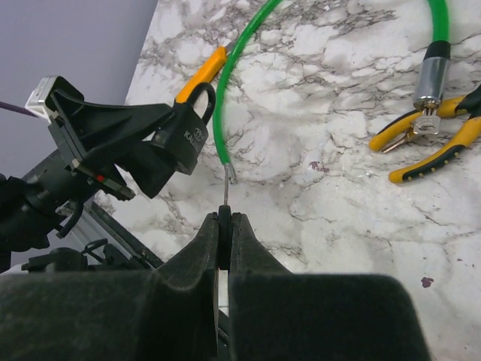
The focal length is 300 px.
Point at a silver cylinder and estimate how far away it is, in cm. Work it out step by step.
Location: (430, 88)
Endpoints: (425, 108), (436, 57)
Size in pixels = √((436 − 425)² + (108 − 57)²) = 52 px
Real size ≈ 4.2 cm
Depth = focal length × real size ÷ size in pixels = 300 × 4.2 ÷ 52 = 24.2 cm
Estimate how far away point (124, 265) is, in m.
0.518
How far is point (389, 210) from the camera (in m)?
0.268
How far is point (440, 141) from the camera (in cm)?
25.1
